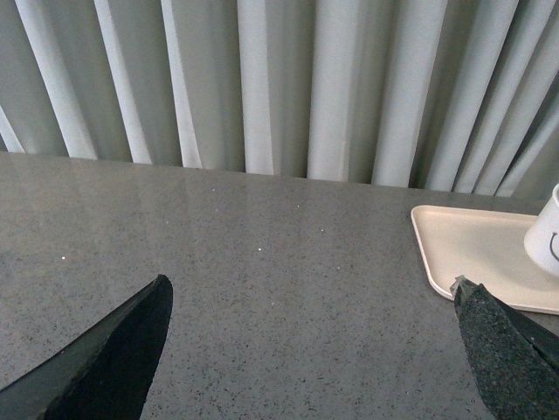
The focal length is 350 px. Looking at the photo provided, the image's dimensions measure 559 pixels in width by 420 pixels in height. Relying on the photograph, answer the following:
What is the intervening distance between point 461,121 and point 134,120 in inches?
24.02

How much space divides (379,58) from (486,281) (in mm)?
391

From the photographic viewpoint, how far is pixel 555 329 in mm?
392

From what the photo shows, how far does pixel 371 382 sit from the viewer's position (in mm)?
332

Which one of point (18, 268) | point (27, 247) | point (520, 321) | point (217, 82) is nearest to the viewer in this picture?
point (520, 321)

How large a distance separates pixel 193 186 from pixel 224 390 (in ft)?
1.401

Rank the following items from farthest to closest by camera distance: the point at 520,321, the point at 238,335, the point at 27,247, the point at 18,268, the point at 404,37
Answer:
the point at 404,37
the point at 27,247
the point at 18,268
the point at 238,335
the point at 520,321

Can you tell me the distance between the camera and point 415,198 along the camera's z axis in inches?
25.52

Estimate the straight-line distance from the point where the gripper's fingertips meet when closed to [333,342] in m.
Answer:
0.295

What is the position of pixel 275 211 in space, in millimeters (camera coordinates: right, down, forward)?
(-6, -7, 599)

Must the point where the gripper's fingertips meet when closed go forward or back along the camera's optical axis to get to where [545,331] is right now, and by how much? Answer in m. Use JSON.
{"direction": "back", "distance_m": 0.024}

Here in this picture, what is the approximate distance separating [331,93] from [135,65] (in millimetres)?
359

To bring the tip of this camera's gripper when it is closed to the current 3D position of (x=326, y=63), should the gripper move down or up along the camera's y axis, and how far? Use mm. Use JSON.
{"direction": "up", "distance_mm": 274}

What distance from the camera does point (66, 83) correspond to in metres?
0.679

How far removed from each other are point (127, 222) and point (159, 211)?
55 mm

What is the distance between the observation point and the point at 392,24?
554mm

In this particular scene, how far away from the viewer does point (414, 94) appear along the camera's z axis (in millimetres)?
578

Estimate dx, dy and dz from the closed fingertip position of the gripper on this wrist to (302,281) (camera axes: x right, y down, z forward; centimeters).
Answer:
(2.2, 6.3, 34.7)

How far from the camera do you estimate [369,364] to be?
348mm

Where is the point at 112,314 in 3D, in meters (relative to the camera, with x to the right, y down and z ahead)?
(-0.039, 0.023, 0.081)

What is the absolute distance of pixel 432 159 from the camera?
665 mm

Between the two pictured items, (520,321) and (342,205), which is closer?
(520,321)

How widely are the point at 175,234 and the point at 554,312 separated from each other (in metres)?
0.506

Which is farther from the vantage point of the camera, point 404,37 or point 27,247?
point 404,37

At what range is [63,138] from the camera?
77.9cm

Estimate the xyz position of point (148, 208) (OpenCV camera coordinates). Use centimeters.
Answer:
(-22.5, -1.2, 59.7)

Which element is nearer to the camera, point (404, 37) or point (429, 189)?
point (404, 37)
